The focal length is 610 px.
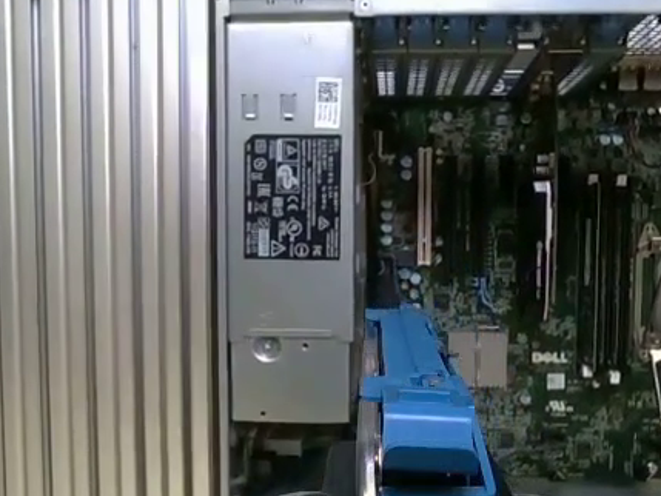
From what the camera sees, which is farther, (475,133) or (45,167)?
(45,167)

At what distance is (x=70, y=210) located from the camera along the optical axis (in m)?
0.502

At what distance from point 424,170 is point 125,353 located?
10.97 inches

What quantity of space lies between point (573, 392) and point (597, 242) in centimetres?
11.3

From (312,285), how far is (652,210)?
0.278 m

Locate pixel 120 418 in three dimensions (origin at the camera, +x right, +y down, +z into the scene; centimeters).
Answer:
(-17.1, 13.9, 49.7)

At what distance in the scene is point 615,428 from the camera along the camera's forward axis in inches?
17.32

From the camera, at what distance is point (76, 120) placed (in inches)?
19.75

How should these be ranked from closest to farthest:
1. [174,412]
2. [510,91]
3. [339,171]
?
[339,171] < [510,91] < [174,412]

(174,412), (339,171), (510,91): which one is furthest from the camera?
(174,412)

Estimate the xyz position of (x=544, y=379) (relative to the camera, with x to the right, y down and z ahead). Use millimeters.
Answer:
(161, 99, 444)

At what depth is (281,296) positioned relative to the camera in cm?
31.7

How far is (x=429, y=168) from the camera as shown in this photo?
0.440m

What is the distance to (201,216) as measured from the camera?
19.38 inches

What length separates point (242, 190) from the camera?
1.047 ft

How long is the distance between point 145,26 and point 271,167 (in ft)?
0.823

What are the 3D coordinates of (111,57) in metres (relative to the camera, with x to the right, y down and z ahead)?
(-0.173, -0.150, 0.501)

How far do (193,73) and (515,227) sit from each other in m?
0.277

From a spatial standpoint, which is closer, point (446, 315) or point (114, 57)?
point (446, 315)

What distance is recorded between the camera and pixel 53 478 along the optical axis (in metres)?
0.501

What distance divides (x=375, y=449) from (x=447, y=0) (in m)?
0.247

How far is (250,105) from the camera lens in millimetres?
319

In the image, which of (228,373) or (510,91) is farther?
(510,91)
